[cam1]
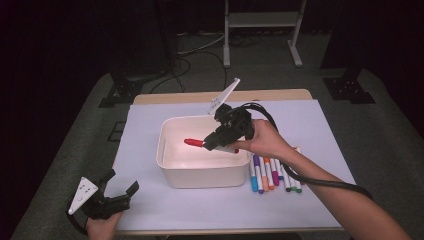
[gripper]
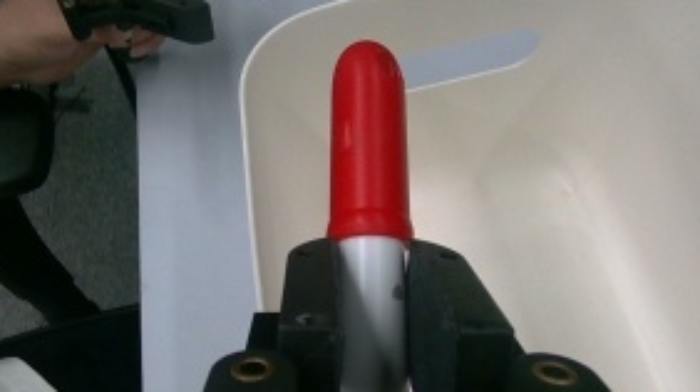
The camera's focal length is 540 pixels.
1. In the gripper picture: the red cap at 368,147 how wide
~0.7 inches
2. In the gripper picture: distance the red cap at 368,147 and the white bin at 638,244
~8.9 inches
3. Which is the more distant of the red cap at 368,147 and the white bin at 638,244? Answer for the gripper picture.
the white bin
